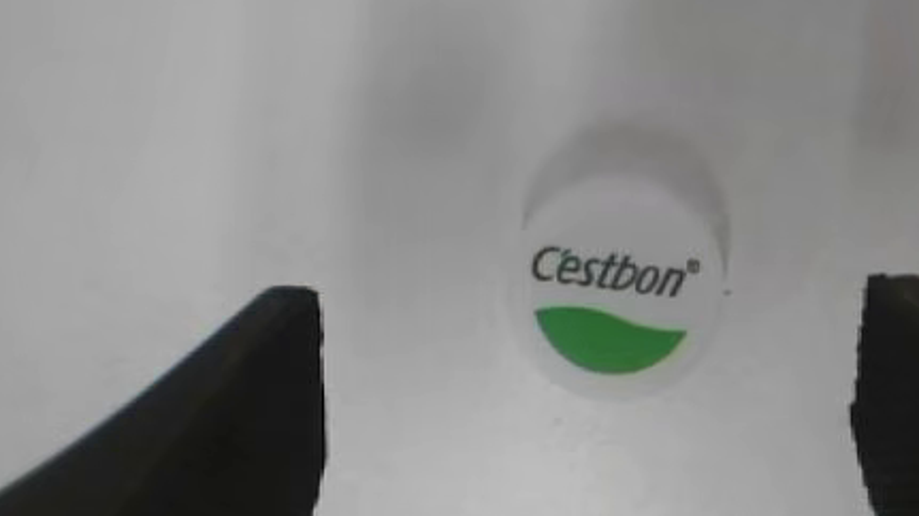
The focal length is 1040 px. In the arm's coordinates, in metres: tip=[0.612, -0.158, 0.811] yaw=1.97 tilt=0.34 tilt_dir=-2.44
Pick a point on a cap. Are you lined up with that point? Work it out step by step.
Cap: pixel (623, 286)
Spot straight below the gripper: (600, 327)
Error right in the image: about 0.002 m
Error up in the image: about 0.006 m
Image right, in the arm's axes = (cos(yaw), sin(yaw)) = (cos(1.97), sin(1.97)) = (-0.389, 0.921)
Image up, in the arm's axes = (-sin(yaw), cos(yaw)) = (-0.921, -0.389)
Move = error right * image right + error up * image up = 0.002 * (-0.389, 0.921) + 0.006 * (-0.921, -0.389) = (-0.006, 0.000) m
Target = tip + move = (0.612, -0.158) + (-0.006, 0.000) = (0.606, -0.158) m
Distance to move = sqrt((-0.006)^2 + 0.000^2) = 0.006 m
Lined up (within 0.02 m)? 0.006 < 0.02, so yes
